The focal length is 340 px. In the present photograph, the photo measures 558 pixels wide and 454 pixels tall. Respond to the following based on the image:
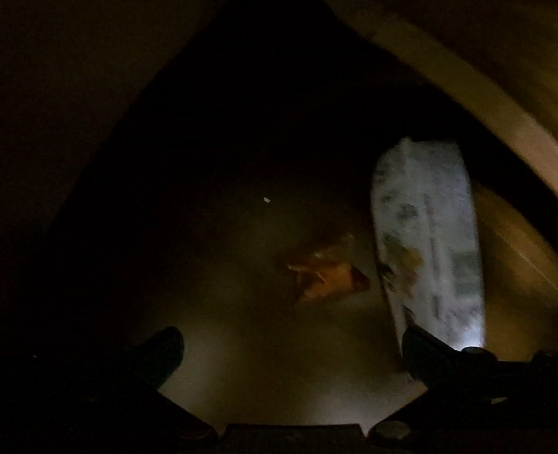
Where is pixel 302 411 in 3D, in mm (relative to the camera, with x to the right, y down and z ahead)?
(14, 114, 189)

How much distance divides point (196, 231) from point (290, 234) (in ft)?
0.185

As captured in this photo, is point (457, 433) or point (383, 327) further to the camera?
point (383, 327)

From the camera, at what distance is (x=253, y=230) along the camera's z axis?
0.201m

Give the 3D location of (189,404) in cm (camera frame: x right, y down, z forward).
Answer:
(-5.8, 11.0, 18.7)

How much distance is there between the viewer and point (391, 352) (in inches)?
7.65

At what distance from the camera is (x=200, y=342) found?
194 millimetres

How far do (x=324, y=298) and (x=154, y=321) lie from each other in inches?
4.13

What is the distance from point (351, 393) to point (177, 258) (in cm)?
13.6

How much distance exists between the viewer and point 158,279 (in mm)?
197

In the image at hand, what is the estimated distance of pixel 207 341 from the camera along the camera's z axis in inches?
7.63

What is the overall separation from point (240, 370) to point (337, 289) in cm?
7.7

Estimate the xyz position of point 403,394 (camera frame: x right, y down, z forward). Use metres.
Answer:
(0.079, 0.106, 0.188)

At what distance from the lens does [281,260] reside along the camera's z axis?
0.199 m

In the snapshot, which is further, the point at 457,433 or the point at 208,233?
the point at 208,233

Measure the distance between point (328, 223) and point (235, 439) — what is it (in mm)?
158

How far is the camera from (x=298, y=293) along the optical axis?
0.197 metres

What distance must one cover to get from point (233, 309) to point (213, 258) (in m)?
0.032

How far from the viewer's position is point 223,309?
7.72 inches

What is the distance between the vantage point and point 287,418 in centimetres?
18.8

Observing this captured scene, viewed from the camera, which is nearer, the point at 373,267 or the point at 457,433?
the point at 457,433
